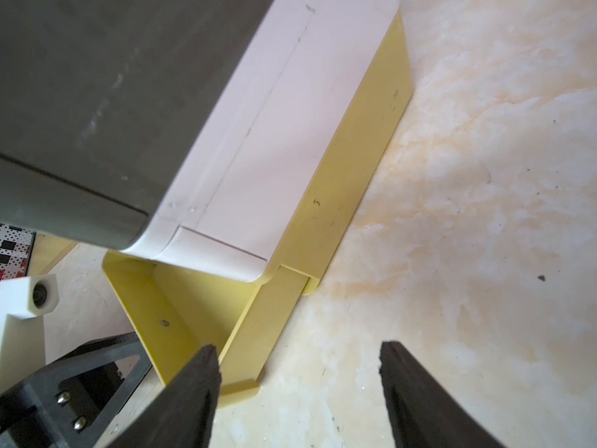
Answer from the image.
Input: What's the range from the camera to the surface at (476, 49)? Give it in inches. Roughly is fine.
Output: 8
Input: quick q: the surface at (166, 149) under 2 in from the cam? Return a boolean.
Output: false
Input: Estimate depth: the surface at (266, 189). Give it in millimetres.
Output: 126
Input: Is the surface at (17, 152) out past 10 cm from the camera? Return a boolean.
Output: false
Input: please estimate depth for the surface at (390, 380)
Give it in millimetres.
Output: 86
